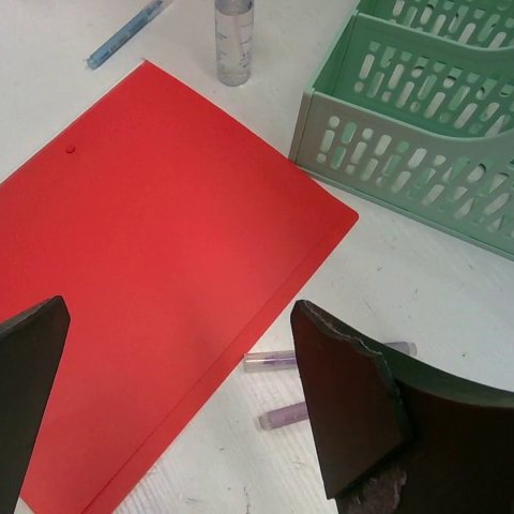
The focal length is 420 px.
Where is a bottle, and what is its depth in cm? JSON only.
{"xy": [232, 26], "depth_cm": 33.7}
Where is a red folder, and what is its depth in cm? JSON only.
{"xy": [176, 230], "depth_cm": 33.3}
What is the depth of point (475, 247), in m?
0.320
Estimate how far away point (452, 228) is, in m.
0.319
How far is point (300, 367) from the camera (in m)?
0.140
